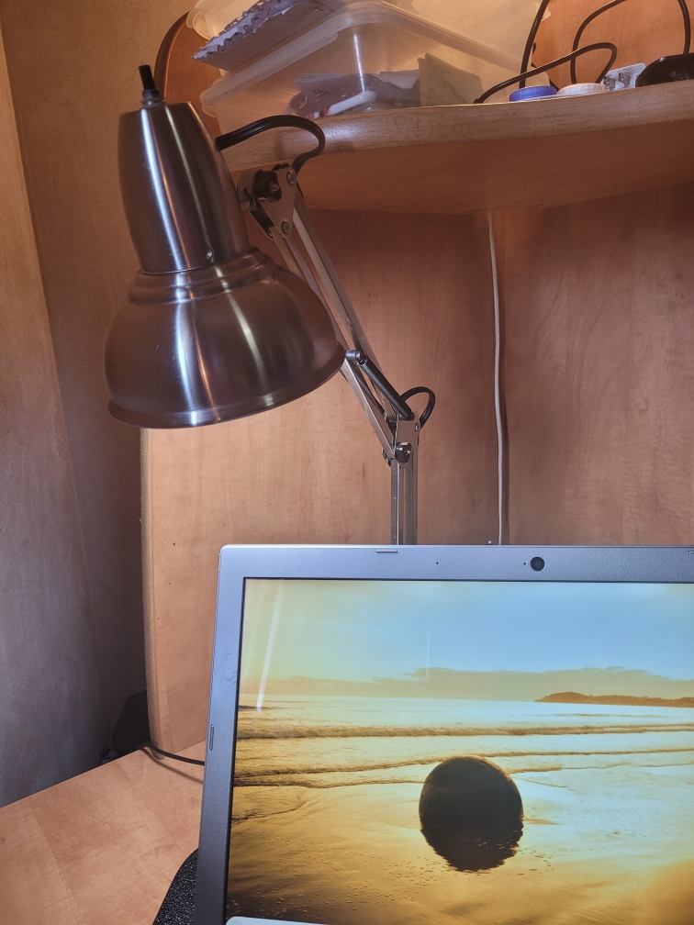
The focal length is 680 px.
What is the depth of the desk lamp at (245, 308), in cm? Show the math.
Edge pixels: (141, 66), (412, 544)
True span ≈ 32.4 cm
Span in the image = √((412 − 141)² + (544 − 66)²) = 549 px
Distance = focal length × true span ÷ span in the image = 680 × 32.4 ÷ 549 = 40.1 cm
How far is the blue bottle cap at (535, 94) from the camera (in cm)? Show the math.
Edge pixels: (508, 96), (556, 91)
True span ≈ 4.5 cm
Span in the image = √((556 − 508)² + (96 − 91)²) = 48 px
Distance = focal length × true span ÷ span in the image = 680 × 4.5 ÷ 48 = 63.8 cm
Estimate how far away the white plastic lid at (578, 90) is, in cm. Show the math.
Edge pixels: (557, 92), (605, 87)
True span ≈ 4.3 cm
Span in the image = √((605 − 557)² + (92 − 87)²) = 48 px
Distance = focal length × true span ÷ span in the image = 680 × 4.3 ÷ 48 = 60.9 cm
